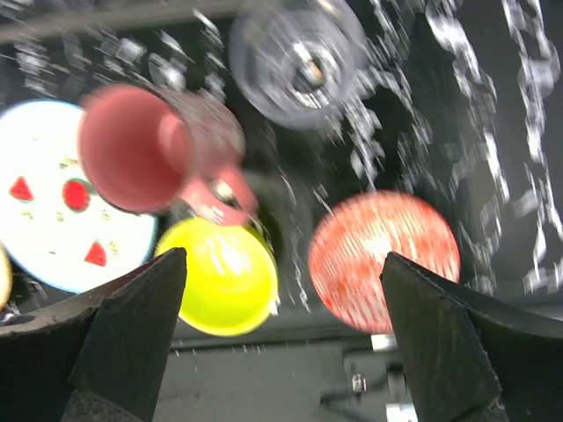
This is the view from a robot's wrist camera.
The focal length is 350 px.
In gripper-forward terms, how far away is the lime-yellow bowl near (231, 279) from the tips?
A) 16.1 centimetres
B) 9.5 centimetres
B) 9.5 centimetres
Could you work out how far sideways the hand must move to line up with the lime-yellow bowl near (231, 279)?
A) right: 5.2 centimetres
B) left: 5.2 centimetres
B) left: 5.2 centimetres
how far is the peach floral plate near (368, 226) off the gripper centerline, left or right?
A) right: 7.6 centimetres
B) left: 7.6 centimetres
A) right: 7.6 centimetres
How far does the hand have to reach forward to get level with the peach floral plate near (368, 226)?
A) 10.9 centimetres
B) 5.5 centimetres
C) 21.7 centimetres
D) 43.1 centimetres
A) 10.9 centimetres
